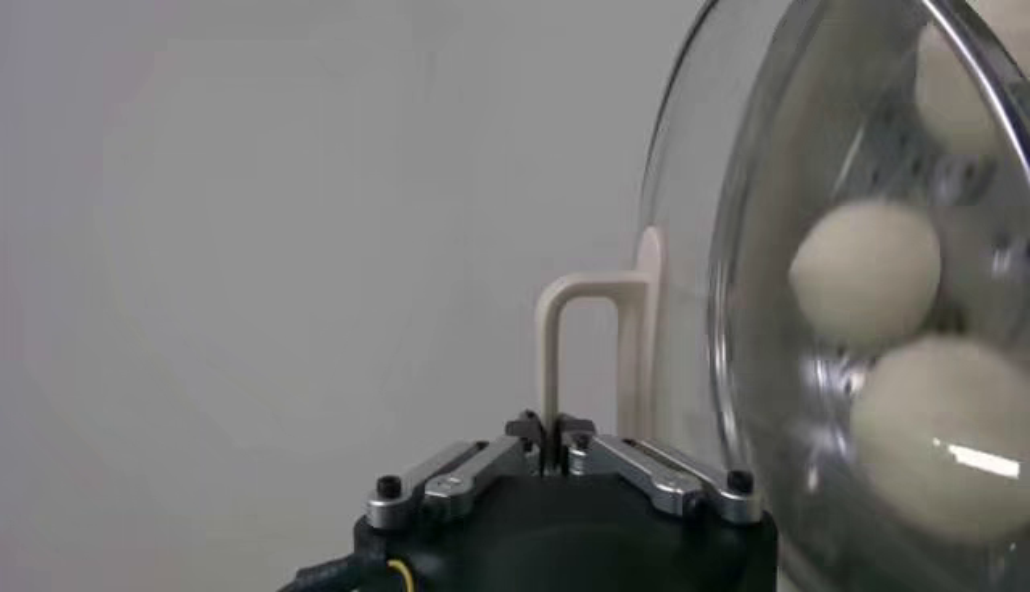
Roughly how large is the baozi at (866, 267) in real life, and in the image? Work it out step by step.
Physical size ~ 7.6 cm
Endpoints: (842, 343), (888, 203)
Size in pixels = sqrt((888 - 842)**2 + (343 - 203)**2) = 147 px
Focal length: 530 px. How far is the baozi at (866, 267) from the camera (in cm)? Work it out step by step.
Depth = focal length * physical size / size in pixels = 530 * 7.6 / 147 = 27.4 cm
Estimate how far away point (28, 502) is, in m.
0.54
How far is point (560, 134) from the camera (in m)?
0.53
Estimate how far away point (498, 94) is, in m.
0.52
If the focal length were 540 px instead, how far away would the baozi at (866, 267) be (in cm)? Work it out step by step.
Depth = focal length * physical size / size in pixels = 540 * 7.6 / 147 = 27.9 cm
